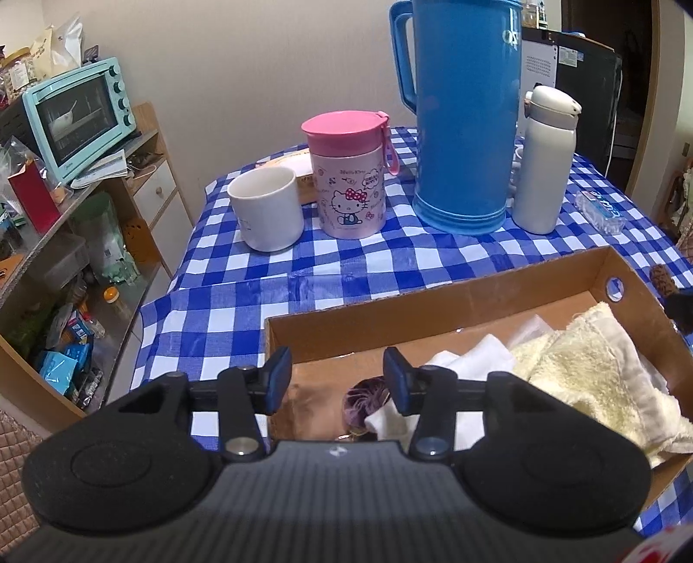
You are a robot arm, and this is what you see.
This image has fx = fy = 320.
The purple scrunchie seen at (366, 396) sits 0.211 meters from the camera.
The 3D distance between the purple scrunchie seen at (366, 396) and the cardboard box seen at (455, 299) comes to 0.103 meters.
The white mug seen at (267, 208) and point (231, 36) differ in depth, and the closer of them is the white mug seen at (267, 208).
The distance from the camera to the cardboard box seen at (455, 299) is 0.243 meters.
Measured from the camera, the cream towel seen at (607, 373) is 0.145 meters away.
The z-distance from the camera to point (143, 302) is 0.818 meters.
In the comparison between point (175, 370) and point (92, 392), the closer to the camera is point (175, 370).
